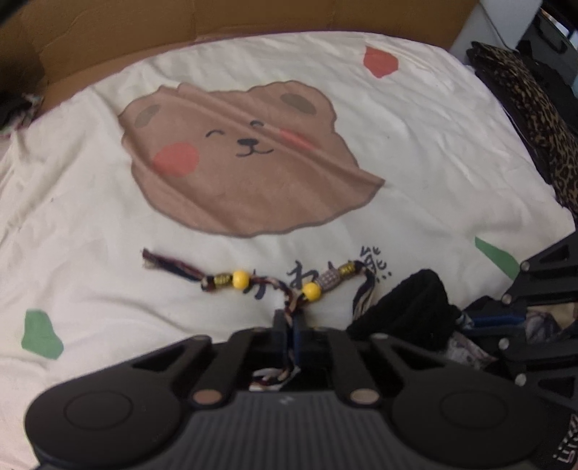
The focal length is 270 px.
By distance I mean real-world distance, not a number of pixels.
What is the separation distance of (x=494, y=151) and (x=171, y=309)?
36.4 cm

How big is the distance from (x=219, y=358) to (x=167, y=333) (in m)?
0.084

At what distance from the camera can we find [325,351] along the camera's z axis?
0.093m

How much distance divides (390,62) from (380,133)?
16.1 cm

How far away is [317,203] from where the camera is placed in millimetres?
182

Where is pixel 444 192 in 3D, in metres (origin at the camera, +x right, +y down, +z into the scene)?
(0.137, -0.056, 0.200)

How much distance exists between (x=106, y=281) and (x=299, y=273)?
131 millimetres

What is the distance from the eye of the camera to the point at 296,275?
0.166 metres

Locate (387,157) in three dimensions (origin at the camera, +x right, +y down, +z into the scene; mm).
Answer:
(85, -84, 206)

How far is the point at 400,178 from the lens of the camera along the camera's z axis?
19.9cm

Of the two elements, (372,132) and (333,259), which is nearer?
(333,259)

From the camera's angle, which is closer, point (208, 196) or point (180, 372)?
point (180, 372)

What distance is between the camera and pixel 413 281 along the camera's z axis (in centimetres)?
14.5

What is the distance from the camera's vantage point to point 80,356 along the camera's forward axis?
131mm

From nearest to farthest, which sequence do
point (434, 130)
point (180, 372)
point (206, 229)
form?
point (180, 372)
point (206, 229)
point (434, 130)

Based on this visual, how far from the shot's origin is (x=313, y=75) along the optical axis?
0.237 m

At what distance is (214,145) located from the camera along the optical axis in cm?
19.0

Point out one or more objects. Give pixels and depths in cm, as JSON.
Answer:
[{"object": "brown cardboard wall", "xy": [253, 28], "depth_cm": 28.8}]
